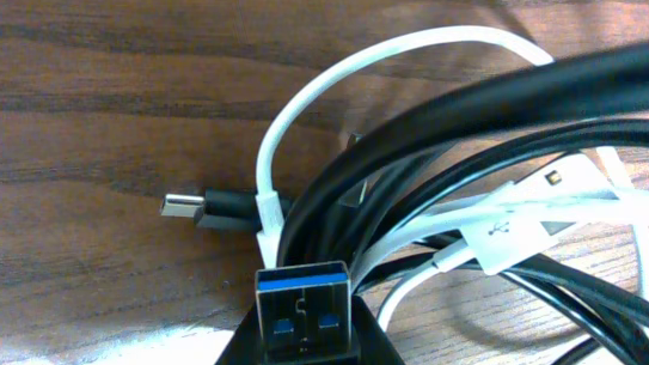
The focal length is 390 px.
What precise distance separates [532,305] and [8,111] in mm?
152

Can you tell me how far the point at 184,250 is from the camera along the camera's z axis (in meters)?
0.08

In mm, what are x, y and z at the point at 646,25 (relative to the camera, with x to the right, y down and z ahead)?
(91, -44, 112)

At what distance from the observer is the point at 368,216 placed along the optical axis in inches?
3.21

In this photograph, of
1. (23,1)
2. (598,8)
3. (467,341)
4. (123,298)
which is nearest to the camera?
(23,1)

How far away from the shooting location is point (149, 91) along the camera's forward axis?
0.239 feet

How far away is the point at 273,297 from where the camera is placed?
0.208 feet

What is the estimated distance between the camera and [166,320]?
0.288 feet

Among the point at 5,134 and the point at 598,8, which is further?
the point at 598,8

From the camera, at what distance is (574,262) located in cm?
13.2

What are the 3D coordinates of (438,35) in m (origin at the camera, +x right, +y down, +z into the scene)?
(0.026, -0.034, 0.090)

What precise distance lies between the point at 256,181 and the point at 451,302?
7.2 cm

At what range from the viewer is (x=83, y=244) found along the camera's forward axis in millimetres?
77

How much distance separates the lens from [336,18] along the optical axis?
8.1 centimetres

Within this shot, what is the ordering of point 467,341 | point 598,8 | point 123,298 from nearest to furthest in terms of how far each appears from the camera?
point 123,298
point 598,8
point 467,341

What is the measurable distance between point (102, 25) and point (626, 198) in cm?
10.5

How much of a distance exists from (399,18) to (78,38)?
0.210ft

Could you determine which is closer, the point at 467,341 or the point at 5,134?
the point at 5,134

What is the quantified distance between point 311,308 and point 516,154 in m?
0.05

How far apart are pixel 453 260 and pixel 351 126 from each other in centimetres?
3.8

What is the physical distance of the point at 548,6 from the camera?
0.323 feet

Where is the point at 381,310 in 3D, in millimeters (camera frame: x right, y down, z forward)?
(15, 34, 103)

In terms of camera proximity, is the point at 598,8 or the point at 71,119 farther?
the point at 598,8
